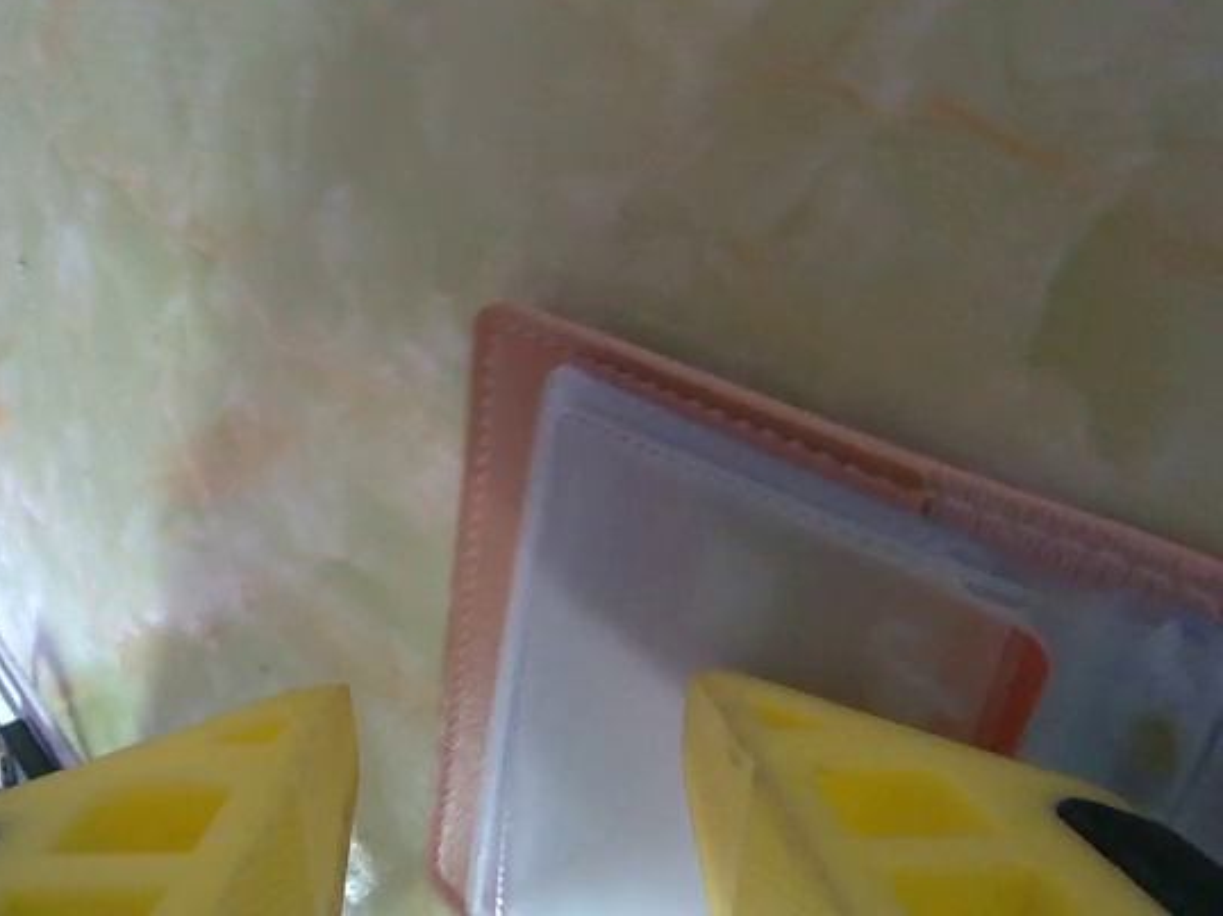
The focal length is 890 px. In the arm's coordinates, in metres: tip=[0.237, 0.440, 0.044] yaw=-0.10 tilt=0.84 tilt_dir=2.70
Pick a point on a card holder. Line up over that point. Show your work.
Card holder: at (724, 578)
Spot straight below the gripper: (642, 649)
Gap right in the image ≈ 0.011 m
Gap up in the image ≈ 0.012 m
Image right, in the arm's axes = (cos(yaw), sin(yaw)) = (cos(-0.10), sin(-0.10)) = (0.995, -0.100)
Image up, in the arm's axes = (-sin(yaw), cos(yaw)) = (0.100, 0.995)
Move = gap right * image right + gap up * image up = 0.011 * (0.995, -0.100) + 0.012 * (0.100, 0.995) = (0.012, 0.011) m
Target = tip + move = (0.237, 0.440) + (0.012, 0.011) = (0.249, 0.451) m
Length of the move = sqrt(0.012^2 + 0.011^2) = 0.016 m
Lined up to begin with (within 0.02 m)? 0.016 < 0.02, so yes
